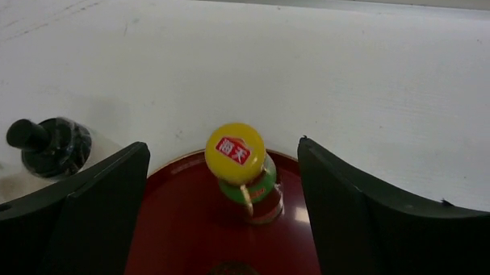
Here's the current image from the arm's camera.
How far forward must the end effector still travel before its fingertips draw even with the red tray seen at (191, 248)?
Close to 19 mm.
Relative to my gripper, is the red tray on the left or the right?
Left, as far as I can tell.
